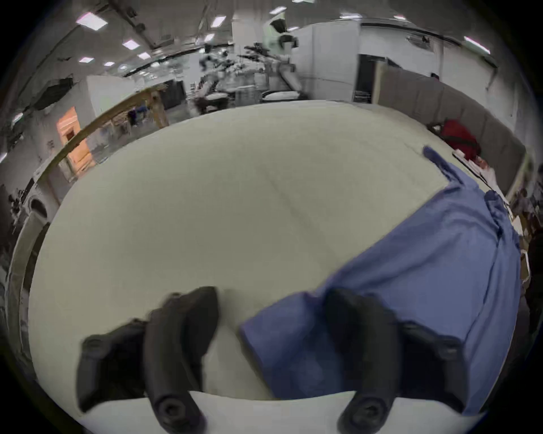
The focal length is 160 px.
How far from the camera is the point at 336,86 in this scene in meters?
2.019

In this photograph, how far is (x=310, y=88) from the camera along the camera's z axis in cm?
248.7

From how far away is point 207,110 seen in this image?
8.641 feet

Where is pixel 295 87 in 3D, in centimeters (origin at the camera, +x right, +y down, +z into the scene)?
(33.9, -189.5, 181.8)

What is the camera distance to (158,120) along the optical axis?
997mm

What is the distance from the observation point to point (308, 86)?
8.106ft

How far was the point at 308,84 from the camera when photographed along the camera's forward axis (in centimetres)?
245.0

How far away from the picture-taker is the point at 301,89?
5.865 feet

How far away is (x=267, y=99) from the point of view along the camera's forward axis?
1.816 meters

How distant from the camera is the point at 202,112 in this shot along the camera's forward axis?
104.42 inches
